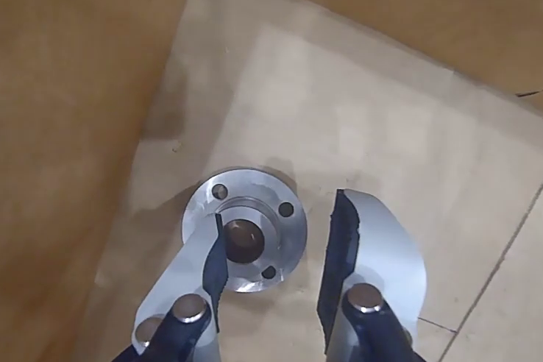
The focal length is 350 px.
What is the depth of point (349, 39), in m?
0.148
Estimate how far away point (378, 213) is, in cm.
11.1
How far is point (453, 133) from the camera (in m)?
0.155
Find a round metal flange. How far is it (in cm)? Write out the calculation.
Pixel: (263, 215)
Edges: (205, 181), (291, 272)
Size in pixels = √((291 − 205)² + (272 − 181)²) = 125 px
True size ≈ 5.5 cm
Distance from the camera = focal length × true size ÷ size in pixels = 350 × 5.5 ÷ 125 = 15.4 cm
